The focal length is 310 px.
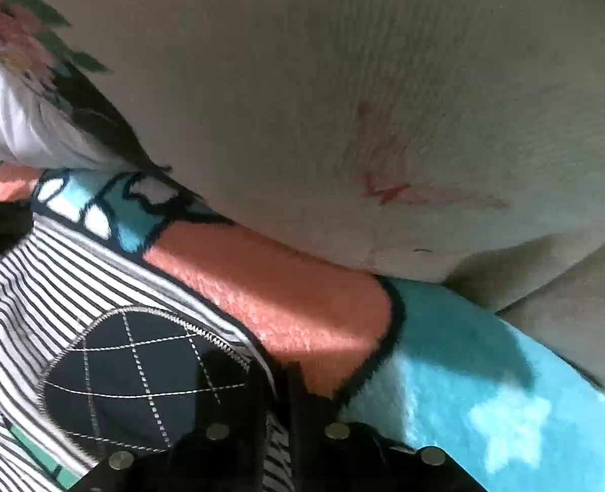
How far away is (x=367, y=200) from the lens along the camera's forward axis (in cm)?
8.8

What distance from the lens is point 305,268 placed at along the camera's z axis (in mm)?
155

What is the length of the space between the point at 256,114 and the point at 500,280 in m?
0.147

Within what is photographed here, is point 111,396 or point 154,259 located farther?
point 154,259

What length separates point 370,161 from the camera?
7.2 centimetres

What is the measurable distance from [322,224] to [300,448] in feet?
0.237

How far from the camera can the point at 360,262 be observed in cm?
13.8

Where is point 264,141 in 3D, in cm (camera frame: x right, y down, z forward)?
(-0.9, -2.6, 7.4)

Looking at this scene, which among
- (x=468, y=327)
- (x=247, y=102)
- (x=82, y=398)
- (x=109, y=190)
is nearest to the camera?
(x=247, y=102)

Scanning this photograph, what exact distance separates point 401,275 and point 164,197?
0.476 feet

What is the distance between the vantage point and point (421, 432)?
11.4cm

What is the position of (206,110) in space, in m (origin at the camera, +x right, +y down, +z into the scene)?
(-0.022, -0.034, 0.068)

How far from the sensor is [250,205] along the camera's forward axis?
108 mm

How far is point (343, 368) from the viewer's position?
129 mm

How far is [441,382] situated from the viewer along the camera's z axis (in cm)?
12.6

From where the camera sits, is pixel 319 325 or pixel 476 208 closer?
pixel 476 208

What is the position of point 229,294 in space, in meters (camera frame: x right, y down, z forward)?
(-0.035, 0.023, 0.146)

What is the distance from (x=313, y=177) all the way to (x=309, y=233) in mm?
36

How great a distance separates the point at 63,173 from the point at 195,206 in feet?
0.479

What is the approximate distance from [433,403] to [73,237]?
0.231 m

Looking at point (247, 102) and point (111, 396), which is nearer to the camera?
point (247, 102)

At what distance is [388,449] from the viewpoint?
0.219ft

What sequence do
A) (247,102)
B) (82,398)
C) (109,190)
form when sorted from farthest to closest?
(109,190)
(82,398)
(247,102)
